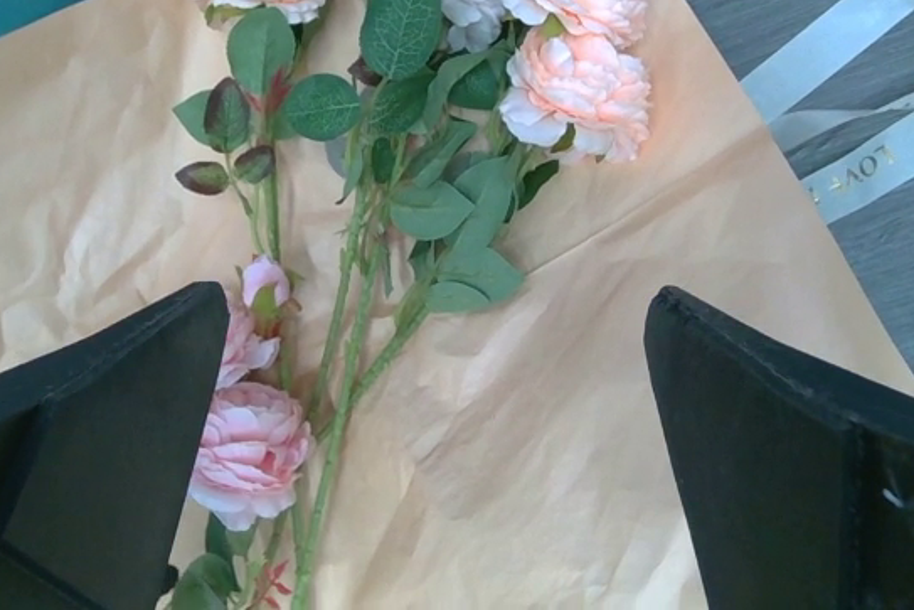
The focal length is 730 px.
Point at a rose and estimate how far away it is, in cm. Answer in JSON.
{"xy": [256, 440], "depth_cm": 34.8}
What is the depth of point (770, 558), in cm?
9.4
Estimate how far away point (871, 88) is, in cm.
33.8
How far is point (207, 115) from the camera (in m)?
0.38
